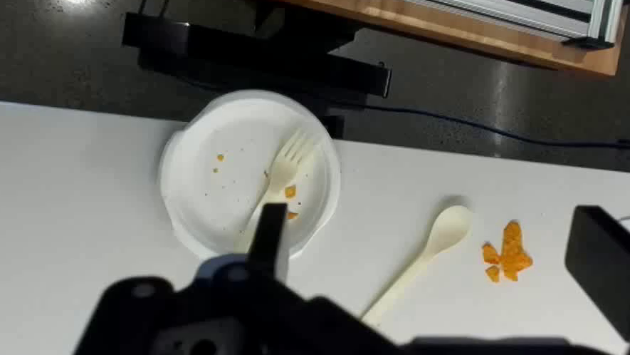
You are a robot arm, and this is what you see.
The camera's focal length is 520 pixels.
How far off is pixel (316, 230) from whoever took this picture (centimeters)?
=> Its depth is about 45.5 centimeters.
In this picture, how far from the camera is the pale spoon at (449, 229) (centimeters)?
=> 49.6 centimeters.
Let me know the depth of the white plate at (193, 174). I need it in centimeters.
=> About 43.9 centimeters from the camera.
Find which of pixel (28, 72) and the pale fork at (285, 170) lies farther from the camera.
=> Farther: pixel (28, 72)
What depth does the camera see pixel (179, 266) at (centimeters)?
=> Somewhere near 44.6 centimeters.
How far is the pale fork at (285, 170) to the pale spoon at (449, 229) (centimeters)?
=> 16.9 centimeters or so.
